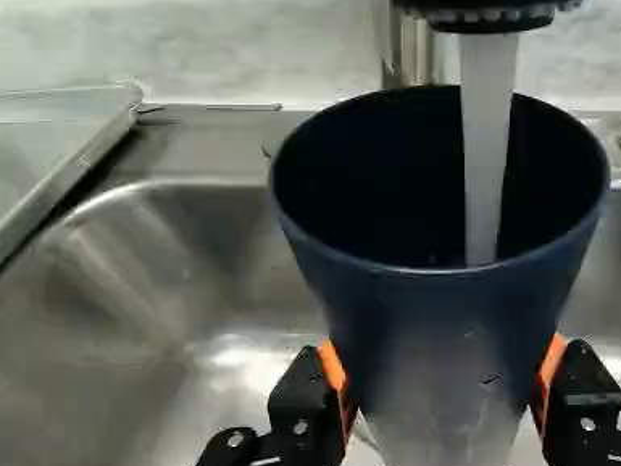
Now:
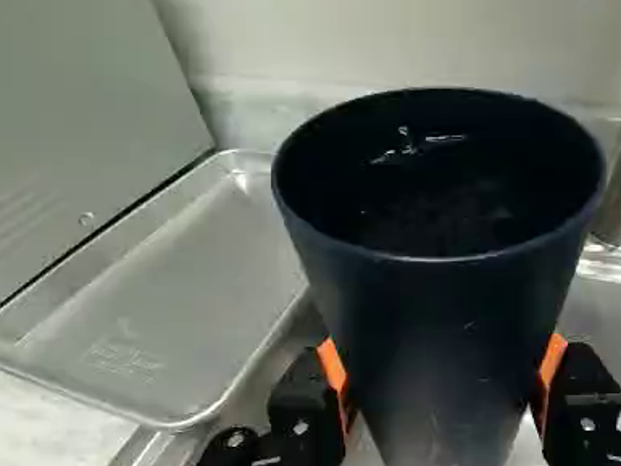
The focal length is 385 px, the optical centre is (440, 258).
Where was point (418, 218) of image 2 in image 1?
moved
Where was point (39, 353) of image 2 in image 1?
out of view
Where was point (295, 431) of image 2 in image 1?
on the gripper
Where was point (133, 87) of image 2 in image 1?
out of view
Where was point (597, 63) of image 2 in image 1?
out of view
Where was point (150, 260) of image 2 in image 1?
out of view
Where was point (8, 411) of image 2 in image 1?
out of view
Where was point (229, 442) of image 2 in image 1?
on the gripper
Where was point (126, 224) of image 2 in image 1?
out of view
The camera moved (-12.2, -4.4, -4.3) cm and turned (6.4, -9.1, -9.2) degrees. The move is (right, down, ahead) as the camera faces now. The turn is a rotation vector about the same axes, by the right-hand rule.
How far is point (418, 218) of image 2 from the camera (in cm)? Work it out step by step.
In image 1: it moved, so can't triangulate
Estimated depth ≈ 13.3 cm
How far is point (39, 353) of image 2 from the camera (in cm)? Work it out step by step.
In image 1: out of view, so can't triangulate
Estimated depth ≈ 29.7 cm
